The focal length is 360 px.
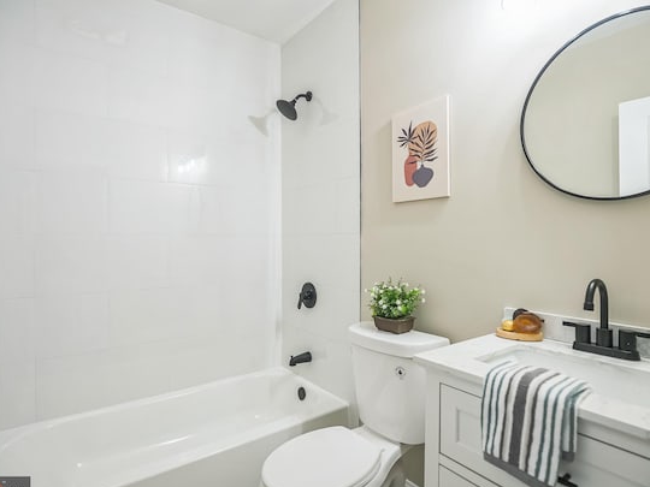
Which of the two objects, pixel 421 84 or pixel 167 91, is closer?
pixel 421 84

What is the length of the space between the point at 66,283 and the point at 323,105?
1.64m

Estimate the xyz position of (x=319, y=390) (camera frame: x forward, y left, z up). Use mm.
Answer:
(2057, 29, -844)

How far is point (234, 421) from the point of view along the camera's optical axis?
216 centimetres

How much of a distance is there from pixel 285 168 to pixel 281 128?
293 millimetres

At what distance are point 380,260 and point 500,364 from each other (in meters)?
0.89

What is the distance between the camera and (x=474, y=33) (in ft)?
4.48

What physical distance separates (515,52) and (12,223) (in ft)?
7.23

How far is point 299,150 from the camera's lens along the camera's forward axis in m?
2.28

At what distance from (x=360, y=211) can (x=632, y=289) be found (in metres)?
1.15

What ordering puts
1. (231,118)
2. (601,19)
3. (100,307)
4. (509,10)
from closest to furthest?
(601,19) → (509,10) → (100,307) → (231,118)

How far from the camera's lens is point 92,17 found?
187 centimetres

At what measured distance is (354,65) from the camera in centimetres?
190

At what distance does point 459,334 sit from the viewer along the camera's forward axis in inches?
56.1

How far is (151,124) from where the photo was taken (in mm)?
2014

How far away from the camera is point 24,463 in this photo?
1579mm

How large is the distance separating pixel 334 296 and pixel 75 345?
1.33 meters

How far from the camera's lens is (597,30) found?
1040mm

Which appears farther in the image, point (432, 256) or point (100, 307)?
point (100, 307)

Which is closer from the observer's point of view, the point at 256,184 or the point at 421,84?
the point at 421,84

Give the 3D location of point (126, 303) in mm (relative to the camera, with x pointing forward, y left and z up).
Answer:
(1947, 1060, -323)

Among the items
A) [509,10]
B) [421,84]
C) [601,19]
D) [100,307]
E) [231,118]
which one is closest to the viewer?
[601,19]

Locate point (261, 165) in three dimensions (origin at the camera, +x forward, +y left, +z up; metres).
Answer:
(2.40, 0.42, 0.52)
